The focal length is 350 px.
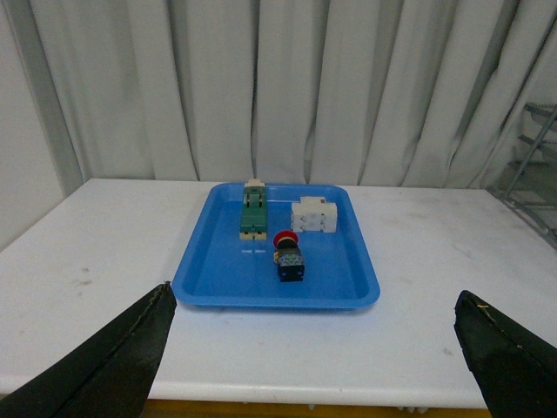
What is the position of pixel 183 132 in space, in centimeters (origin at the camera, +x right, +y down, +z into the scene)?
(-18.4, -15.7, 67.1)

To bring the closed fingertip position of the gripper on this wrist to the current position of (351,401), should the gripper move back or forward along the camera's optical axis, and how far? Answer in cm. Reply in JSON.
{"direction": "forward", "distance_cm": 24.7}

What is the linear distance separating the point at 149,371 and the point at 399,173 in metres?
0.714

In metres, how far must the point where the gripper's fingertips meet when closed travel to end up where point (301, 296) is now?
0.372

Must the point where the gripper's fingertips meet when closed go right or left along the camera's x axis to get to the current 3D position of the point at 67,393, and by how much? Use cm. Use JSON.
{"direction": "left", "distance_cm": 4.6}

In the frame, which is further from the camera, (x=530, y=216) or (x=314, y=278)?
(x=530, y=216)

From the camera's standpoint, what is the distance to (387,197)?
71.3 centimetres

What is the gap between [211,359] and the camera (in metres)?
0.378

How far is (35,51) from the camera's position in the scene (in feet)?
1.945

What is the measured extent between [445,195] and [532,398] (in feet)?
2.361

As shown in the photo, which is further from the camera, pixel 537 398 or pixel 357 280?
pixel 357 280

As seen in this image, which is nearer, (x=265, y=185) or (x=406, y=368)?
(x=406, y=368)

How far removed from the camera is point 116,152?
72.1 centimetres

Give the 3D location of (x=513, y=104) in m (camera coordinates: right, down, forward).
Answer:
(0.429, -0.200, 0.629)

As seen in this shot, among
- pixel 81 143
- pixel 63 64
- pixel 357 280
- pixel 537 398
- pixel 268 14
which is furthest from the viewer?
pixel 81 143

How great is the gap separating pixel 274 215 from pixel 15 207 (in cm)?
43.6

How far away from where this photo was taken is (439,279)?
0.500 metres

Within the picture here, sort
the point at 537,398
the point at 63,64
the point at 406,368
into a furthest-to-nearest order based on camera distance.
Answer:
the point at 63,64 > the point at 406,368 > the point at 537,398

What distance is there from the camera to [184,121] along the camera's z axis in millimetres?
674

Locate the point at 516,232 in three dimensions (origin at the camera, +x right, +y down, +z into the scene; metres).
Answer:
(0.421, 0.033, 0.608)

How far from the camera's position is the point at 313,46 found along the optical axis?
0.579m

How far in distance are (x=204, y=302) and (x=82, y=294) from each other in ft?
0.597

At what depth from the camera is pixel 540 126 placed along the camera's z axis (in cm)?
64.6

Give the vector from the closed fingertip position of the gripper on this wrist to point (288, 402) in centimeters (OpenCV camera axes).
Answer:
(0.2, 17.1, 25.0)

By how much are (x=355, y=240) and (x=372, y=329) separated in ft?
0.482

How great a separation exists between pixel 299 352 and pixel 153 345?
0.329m

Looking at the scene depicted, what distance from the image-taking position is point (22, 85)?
22.46 inches
